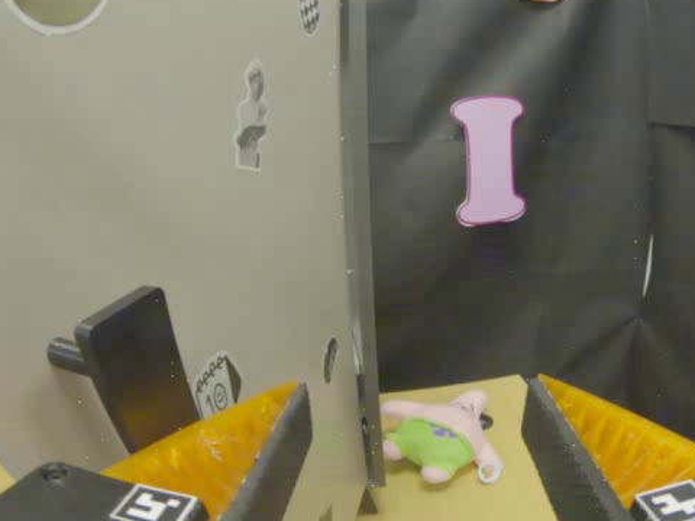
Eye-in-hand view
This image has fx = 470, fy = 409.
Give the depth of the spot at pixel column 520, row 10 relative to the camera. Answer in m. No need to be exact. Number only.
0.86
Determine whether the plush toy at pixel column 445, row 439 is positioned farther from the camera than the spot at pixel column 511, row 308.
No
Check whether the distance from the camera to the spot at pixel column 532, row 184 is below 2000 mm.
Yes
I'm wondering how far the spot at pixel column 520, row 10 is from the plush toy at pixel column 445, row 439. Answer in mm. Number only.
1002
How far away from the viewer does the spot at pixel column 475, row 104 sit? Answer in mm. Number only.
913
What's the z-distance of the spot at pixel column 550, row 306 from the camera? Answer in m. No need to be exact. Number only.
1.10
